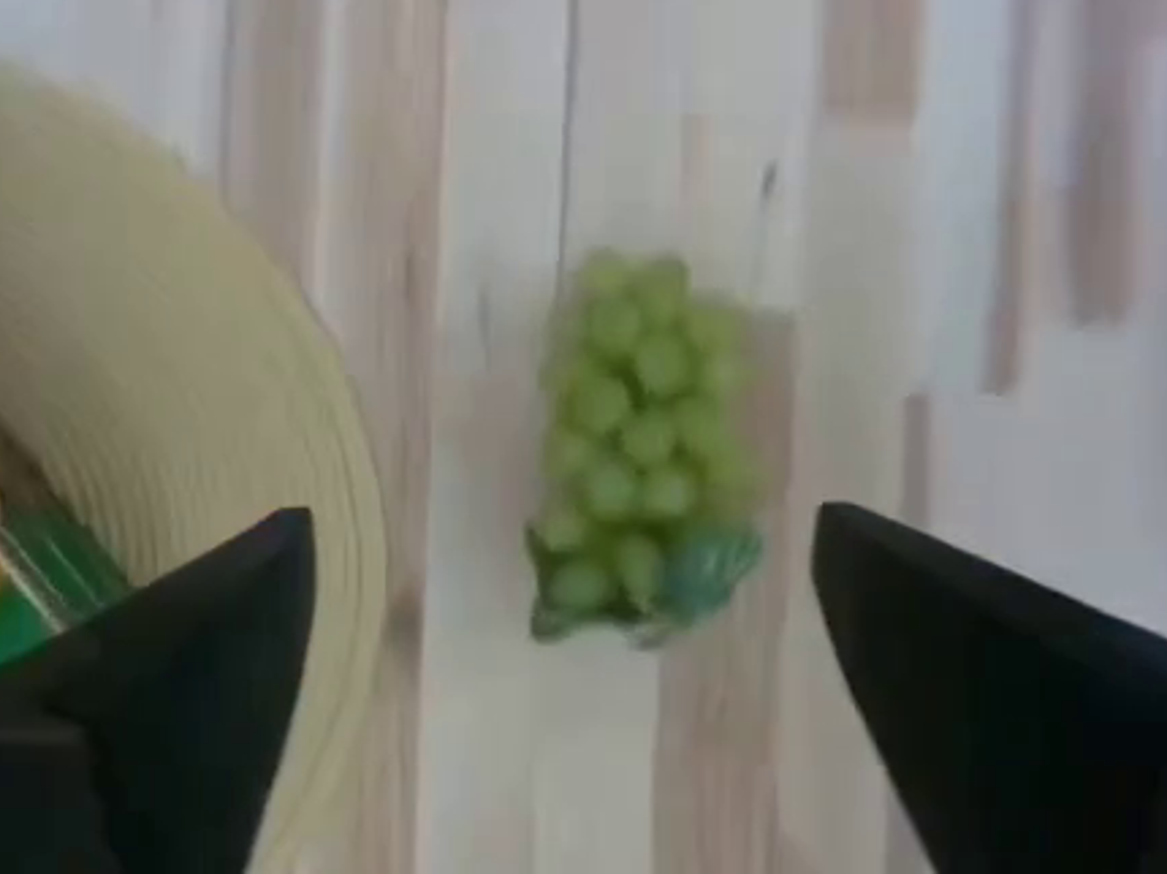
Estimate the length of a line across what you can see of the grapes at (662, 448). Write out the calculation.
Physical span ~ 8.5 cm
Endpoints: (543, 445), (763, 451)
Apparent span = sqrt((763 - 543)**2 + (451 - 445)**2) = 220 px
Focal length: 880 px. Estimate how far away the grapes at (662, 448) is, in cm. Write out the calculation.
Distance from the camera = focal length * physical span / apparent span = 880 * 8.5 / 220 = 34.0 cm
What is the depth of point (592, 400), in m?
0.323
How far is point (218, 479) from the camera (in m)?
0.323
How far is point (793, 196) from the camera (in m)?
0.335
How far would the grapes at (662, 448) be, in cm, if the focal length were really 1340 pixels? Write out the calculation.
Distance from the camera = focal length * physical span / apparent span = 1340 * 8.5 / 220 = 51.8 cm
